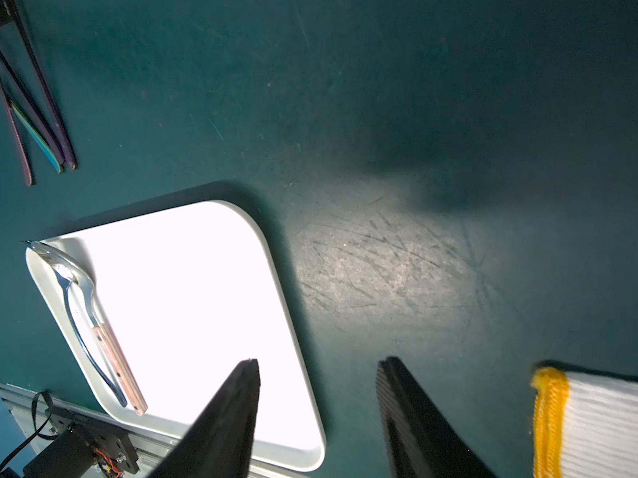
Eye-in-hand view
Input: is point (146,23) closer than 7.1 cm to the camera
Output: no
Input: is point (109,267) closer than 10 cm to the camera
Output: no
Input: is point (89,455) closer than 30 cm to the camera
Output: no
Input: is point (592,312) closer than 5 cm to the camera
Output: no
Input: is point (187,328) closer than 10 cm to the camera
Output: no
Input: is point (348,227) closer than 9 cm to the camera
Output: no
